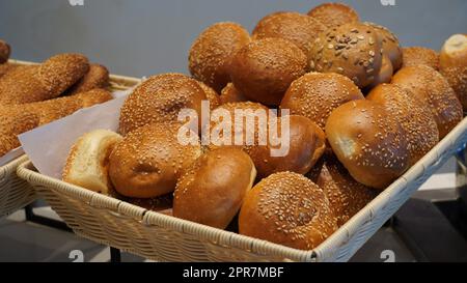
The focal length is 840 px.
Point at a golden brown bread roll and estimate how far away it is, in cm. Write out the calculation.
Pixel: (287, 211)
Edges: (242, 205), (335, 220)
Size in pixels = sqrt((335 - 242)^2 + (220 - 205)^2) = 94 px
Physical size ≈ 9.5 cm
Depth = focal length * physical size / size in pixels = 840 * 9.5 / 94 = 84.9 cm
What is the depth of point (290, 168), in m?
0.897
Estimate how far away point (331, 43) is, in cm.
102.0
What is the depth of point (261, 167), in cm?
91.1
